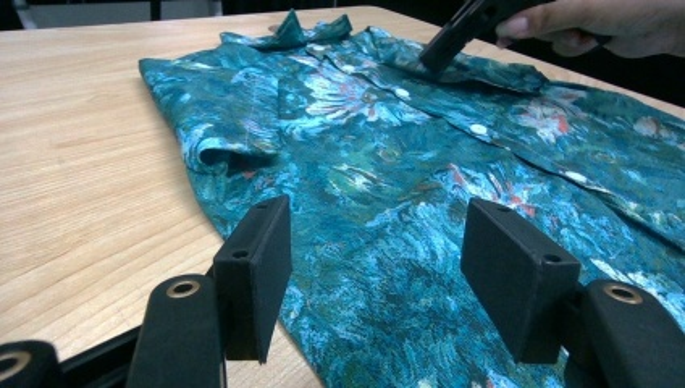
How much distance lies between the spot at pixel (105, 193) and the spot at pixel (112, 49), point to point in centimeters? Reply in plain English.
~23.0 cm
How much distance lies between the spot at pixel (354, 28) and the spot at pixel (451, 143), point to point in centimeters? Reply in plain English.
~31.5 cm
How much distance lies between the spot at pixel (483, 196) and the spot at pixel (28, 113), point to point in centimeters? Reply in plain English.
~29.6 cm
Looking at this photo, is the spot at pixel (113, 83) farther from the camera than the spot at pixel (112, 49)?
no
